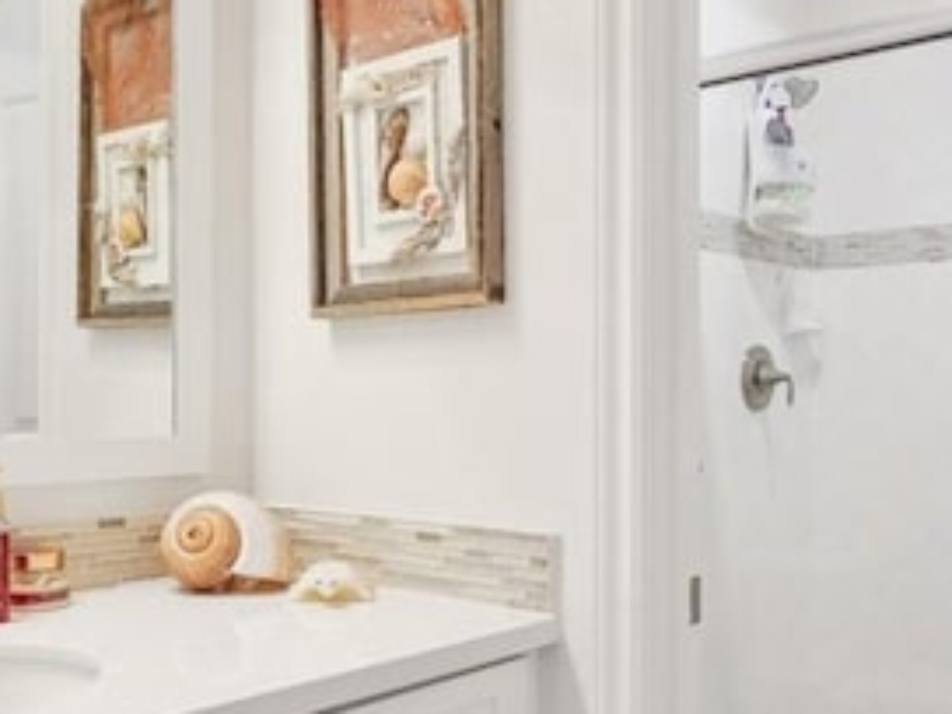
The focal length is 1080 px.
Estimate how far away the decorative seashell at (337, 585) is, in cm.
137.4
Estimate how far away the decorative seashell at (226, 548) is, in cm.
144.7
